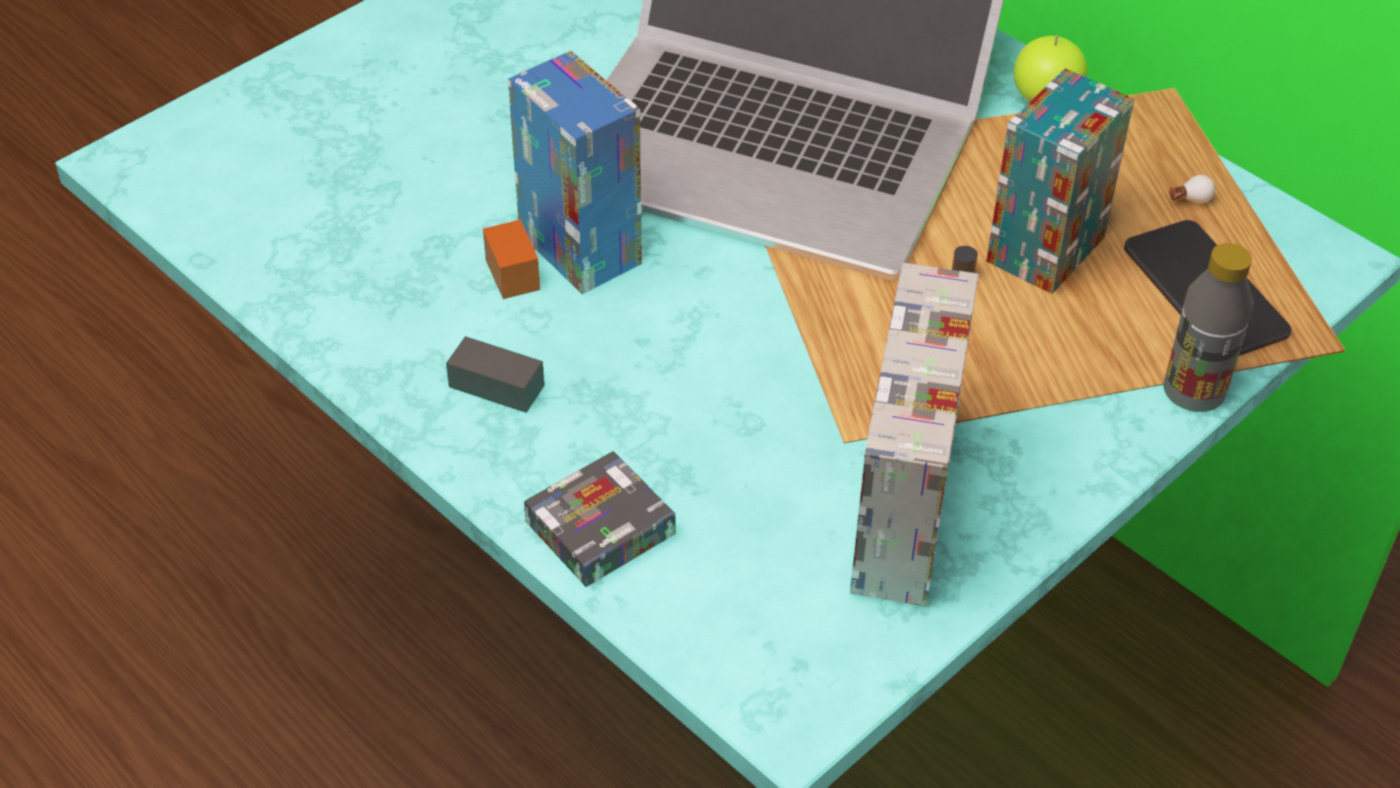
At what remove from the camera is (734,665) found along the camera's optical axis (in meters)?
1.44

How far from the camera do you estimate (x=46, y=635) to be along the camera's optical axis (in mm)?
2511

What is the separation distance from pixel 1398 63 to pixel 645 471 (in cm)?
88.1

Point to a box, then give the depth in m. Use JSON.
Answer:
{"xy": [577, 170], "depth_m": 1.591}

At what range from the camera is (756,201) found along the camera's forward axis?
175.3 centimetres

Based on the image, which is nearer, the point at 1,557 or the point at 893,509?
the point at 893,509

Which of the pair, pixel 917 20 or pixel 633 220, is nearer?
pixel 633 220

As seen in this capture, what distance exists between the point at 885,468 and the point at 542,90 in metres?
0.45

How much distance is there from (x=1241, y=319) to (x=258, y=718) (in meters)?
1.38

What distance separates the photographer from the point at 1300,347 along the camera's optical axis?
5.437 feet

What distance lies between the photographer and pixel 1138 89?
2189 millimetres

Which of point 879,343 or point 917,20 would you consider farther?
point 917,20

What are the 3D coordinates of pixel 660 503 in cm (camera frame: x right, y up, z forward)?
(-3.0, -8.2, 150.5)

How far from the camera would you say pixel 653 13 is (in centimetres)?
190.3

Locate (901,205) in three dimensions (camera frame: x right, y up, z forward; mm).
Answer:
(175, 164, 1752)

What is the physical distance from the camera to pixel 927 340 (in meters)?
1.44

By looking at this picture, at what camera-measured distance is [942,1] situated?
5.938 ft

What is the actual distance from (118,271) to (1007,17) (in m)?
1.40
